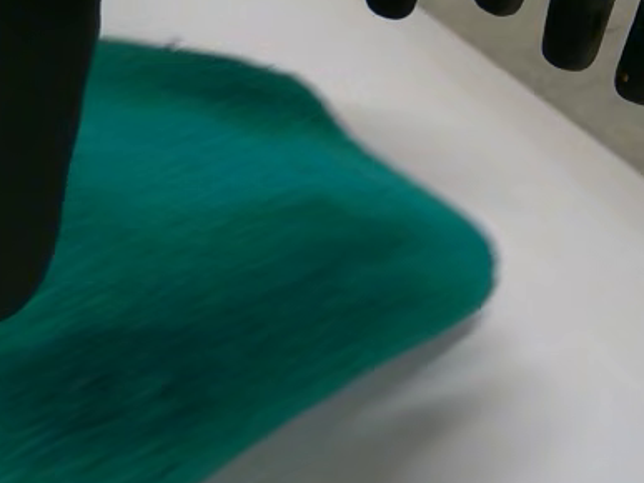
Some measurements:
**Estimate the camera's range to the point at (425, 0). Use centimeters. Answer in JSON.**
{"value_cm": 87.2}

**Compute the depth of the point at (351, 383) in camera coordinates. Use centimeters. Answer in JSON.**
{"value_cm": 22.7}

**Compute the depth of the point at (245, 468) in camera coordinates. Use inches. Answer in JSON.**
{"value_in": 7.3}

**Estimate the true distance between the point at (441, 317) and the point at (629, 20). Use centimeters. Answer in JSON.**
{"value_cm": 56.0}

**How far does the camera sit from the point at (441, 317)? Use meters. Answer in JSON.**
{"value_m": 0.251}

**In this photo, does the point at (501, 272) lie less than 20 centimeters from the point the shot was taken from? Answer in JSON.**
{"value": false}

